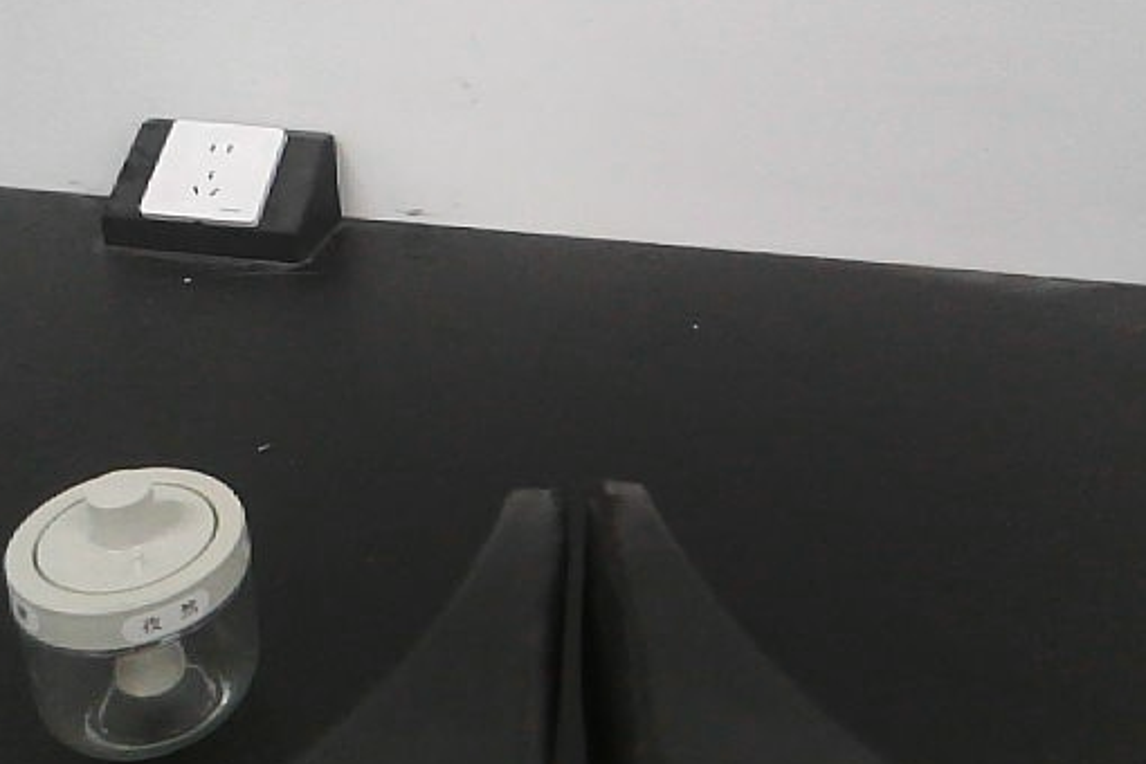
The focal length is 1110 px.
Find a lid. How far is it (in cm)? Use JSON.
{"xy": [133, 553], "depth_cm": 38.7}
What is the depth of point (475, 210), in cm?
85.8
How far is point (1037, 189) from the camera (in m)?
0.796
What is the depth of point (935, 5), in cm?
74.5
